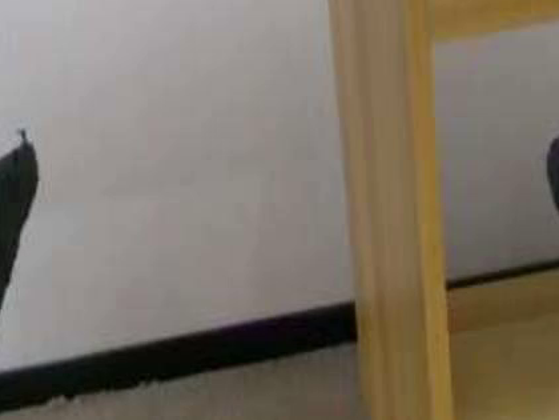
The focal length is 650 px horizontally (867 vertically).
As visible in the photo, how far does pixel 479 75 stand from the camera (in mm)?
893

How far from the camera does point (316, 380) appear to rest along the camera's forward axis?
3.069ft

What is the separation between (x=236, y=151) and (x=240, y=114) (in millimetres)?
41

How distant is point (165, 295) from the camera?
3.143ft

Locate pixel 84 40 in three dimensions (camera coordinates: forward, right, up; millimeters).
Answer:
(871, -271, 176)

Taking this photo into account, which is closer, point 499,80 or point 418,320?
point 418,320

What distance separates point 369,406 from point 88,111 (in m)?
0.485

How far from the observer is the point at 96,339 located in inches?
38.30

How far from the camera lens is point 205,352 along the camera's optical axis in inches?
38.47

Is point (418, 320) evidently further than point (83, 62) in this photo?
No

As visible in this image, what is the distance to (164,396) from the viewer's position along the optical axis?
0.949 m

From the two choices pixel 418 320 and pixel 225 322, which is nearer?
pixel 418 320

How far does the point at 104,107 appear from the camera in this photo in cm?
89.3

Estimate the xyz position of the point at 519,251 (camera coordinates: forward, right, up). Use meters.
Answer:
(0.952, 0.346, -0.044)

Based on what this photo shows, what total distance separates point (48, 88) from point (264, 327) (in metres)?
0.407

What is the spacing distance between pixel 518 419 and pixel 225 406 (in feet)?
1.362

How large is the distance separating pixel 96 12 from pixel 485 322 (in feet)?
1.922

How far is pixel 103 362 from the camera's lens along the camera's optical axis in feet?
3.210

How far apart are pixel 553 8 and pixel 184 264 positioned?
2.141 feet

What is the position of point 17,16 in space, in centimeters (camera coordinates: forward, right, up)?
(85.9, -36.2, 20.0)

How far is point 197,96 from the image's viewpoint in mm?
895
